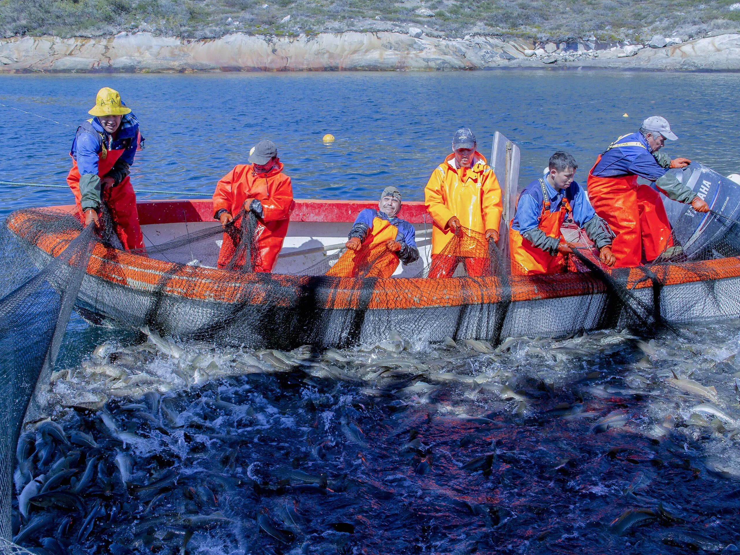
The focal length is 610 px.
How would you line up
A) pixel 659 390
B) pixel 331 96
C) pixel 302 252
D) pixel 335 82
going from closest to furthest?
pixel 659 390 → pixel 302 252 → pixel 331 96 → pixel 335 82

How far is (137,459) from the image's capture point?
452 centimetres

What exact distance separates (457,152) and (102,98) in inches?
139

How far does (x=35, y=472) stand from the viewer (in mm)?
4270

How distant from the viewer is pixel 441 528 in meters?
3.92

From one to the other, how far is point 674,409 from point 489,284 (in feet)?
6.15

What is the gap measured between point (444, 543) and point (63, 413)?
3198 mm

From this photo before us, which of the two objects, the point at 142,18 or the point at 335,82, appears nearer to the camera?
the point at 335,82

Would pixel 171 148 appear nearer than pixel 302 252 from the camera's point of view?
No

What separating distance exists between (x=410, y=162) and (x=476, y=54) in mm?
35942

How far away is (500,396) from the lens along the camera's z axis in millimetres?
5325

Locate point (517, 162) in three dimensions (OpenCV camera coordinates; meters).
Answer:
(1.75, -1.35, 7.23)

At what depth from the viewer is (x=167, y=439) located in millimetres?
4770

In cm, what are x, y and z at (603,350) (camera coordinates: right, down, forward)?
(231, 72, 604)

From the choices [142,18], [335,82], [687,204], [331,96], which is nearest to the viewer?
[687,204]

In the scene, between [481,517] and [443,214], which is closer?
[481,517]

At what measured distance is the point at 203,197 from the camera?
13.4m

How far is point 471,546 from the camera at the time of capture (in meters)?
3.77

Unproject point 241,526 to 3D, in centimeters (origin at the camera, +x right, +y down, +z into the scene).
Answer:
(-82, 159, 390)

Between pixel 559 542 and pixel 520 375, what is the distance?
199cm

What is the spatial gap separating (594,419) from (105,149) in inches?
205

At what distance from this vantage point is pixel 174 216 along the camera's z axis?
316 inches

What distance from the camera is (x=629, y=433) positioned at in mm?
4846
